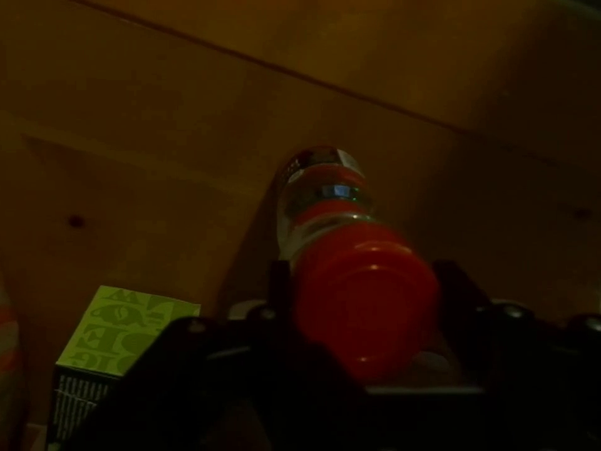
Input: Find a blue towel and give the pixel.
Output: I can't answer that: there isn't a blue towel in the photo.
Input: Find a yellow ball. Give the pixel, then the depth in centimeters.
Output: This image doesn't seem to have a yellow ball in it.
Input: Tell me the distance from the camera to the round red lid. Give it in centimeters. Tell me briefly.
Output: That's 15.1 centimeters.
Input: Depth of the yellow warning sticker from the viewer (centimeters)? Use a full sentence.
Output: I'd need a view that shows the yellow warning sticker, and this one doesn't.
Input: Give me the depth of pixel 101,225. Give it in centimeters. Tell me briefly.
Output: 28.5 centimeters or so.
